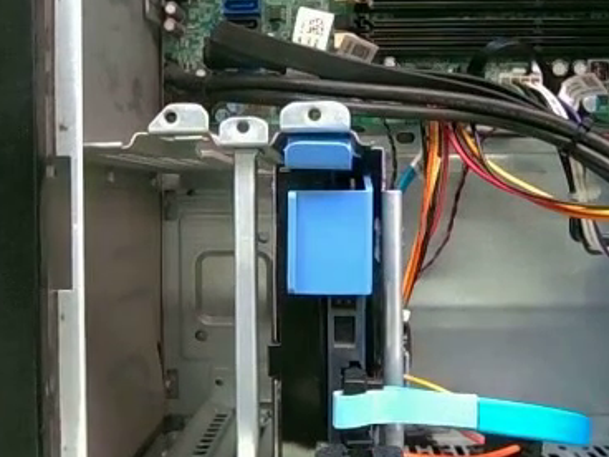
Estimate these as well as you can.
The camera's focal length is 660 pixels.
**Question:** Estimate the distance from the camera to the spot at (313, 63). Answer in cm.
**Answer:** It's roughly 23.2 cm from the lens.

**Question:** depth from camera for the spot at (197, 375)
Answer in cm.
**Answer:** The depth is 32.2 cm.

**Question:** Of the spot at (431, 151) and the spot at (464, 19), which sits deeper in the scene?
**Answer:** My answer is the spot at (464, 19).

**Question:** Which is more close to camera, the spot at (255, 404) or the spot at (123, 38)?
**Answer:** The spot at (255, 404) is the nearer one.

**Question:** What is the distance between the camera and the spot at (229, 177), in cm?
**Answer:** Around 31.6 cm.

